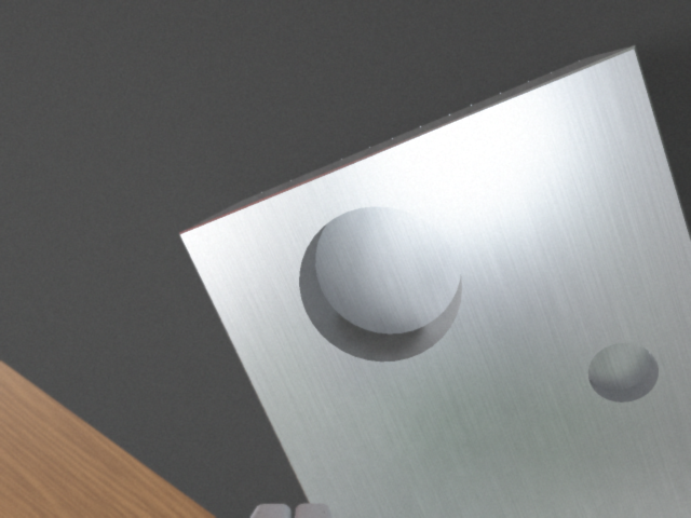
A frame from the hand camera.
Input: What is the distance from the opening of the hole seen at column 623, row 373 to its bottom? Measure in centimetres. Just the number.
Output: 0.5
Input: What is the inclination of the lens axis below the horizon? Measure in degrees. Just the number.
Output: 71
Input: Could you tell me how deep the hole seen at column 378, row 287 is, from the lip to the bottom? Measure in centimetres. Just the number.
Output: 1.6
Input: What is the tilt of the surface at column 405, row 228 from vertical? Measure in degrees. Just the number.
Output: 90
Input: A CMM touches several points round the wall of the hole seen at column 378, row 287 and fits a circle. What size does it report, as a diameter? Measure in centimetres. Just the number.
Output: 3.6
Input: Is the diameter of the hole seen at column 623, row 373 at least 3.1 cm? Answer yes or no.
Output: no
